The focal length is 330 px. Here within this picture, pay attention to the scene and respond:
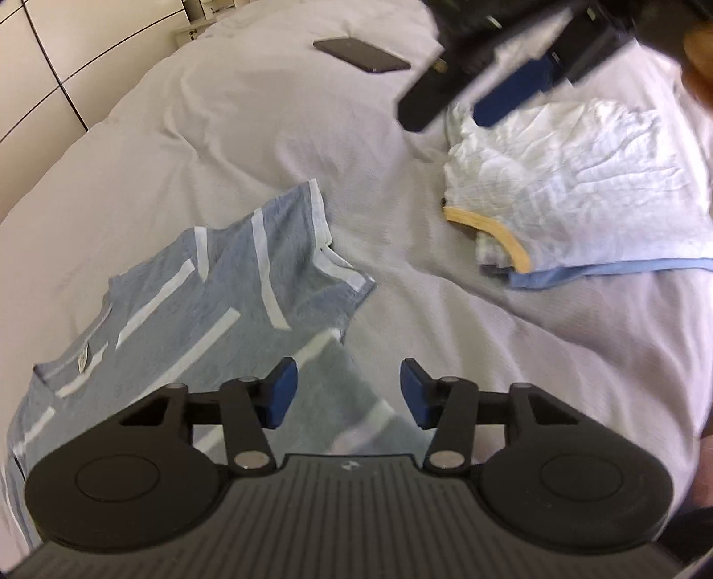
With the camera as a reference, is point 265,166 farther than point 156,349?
Yes

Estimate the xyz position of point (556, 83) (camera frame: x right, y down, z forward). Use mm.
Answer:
(85, -87, 99)

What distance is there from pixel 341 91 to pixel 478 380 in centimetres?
36.1

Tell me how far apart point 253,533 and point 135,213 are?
466 mm

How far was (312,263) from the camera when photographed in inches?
11.43

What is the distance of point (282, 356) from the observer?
9.55 inches

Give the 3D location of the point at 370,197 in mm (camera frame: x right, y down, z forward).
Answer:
(18, -93, 327)

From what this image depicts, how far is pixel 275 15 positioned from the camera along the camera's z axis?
21.69 inches

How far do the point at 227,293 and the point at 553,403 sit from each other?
0.265 metres

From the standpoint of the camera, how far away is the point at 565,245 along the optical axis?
229mm

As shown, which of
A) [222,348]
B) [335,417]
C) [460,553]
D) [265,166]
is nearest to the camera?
[460,553]

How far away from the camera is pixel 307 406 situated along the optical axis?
0.701 ft

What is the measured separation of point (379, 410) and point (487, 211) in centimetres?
17.7

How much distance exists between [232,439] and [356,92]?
16.10 inches

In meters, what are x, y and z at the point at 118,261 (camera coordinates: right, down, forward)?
(-0.292, -0.036, 0.340)

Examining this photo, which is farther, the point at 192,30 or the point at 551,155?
the point at 192,30

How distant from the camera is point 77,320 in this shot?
0.304 metres

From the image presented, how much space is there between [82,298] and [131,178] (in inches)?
8.59

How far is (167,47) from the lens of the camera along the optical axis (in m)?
1.247

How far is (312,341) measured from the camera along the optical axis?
0.800 ft

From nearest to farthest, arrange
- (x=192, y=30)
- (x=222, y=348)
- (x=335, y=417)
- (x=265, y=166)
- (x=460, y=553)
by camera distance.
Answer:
(x=460, y=553) → (x=335, y=417) → (x=222, y=348) → (x=265, y=166) → (x=192, y=30)

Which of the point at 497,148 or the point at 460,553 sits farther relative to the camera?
the point at 497,148

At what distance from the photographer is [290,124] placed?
14.26 inches
